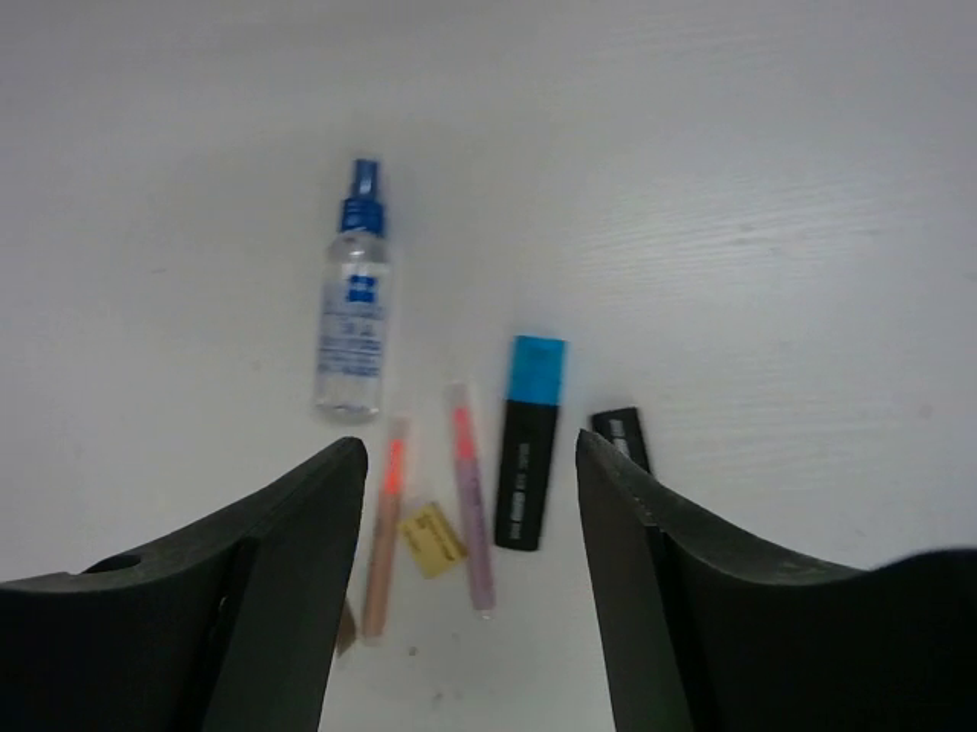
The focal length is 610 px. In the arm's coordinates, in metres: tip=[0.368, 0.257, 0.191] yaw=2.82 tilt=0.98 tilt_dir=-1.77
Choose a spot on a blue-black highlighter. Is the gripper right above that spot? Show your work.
Blue-black highlighter: at (535, 377)
Going straight down, the gripper lands at: (534, 438)
Gap right in the image ≈ 0.001 m
Gap up in the image ≈ 0.029 m
Image right, in the arm's axes = (cos(yaw), sin(yaw)) = (cos(2.82), sin(2.82)) = (-0.949, 0.316)
Image up, in the arm's axes = (-sin(yaw), cos(yaw)) = (-0.316, -0.949)
Move = gap right × image right + gap up × image up = 0.001 × (-0.949, 0.316) + 0.029 × (-0.316, -0.949) = (-0.010, -0.027) m
Target = tip + move = (0.368, 0.257) + (-0.010, -0.027) = (0.358, 0.230) m
Distance to move = √((-0.010)² + (-0.027)²) = 0.029 m
Lined up (within 0.02 m)? 0.029 ≥ 0.02, so no
